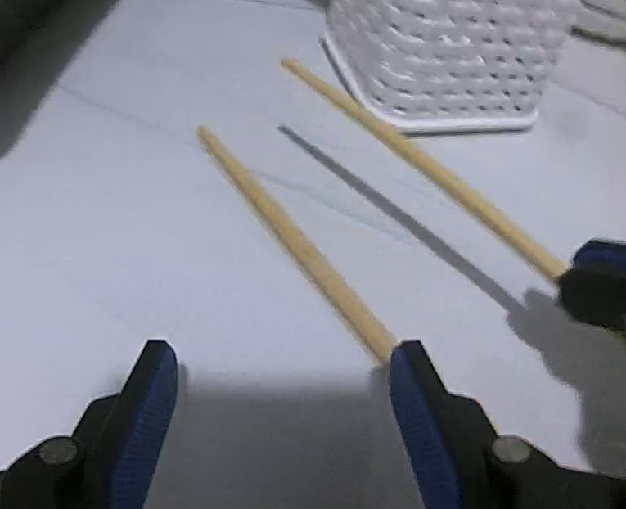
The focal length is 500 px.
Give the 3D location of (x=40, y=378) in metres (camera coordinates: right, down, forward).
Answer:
(-0.083, 0.040, 0.136)

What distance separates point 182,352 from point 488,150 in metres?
0.17

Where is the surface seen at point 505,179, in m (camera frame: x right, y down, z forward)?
(0.088, -0.033, 0.216)

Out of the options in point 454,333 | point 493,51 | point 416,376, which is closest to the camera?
point 416,376

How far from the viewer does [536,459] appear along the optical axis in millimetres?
75

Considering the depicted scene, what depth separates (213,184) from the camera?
19.2 centimetres

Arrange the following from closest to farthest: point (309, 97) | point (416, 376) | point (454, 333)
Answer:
point (416, 376), point (454, 333), point (309, 97)

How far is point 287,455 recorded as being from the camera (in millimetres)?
135

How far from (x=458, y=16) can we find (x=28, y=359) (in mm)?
199

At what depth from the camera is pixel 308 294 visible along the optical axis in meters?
0.17

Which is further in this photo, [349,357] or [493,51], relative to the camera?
[493,51]

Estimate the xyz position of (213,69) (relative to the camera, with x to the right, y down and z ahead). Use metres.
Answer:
(-0.050, -0.095, 0.241)

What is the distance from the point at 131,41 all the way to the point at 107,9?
52mm

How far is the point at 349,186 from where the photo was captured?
0.20 metres

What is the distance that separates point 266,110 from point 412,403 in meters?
0.16

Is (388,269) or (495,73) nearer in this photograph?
(388,269)

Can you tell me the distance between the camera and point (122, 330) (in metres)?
0.15

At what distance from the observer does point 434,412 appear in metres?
0.09

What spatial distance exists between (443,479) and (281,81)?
207mm

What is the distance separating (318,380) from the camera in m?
0.15

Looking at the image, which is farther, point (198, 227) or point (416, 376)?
point (198, 227)

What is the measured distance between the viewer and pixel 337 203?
0.636 feet

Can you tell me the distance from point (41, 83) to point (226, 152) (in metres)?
0.12
